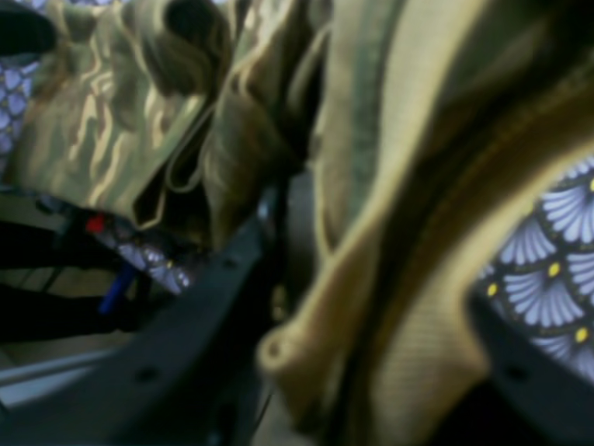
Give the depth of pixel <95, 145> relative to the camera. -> 12.0 in
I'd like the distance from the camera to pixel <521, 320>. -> 7.1 in
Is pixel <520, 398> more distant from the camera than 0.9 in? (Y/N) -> Y
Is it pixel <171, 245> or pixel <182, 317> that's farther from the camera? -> pixel <171, 245>
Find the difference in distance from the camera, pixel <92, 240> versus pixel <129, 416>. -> 12.0 in
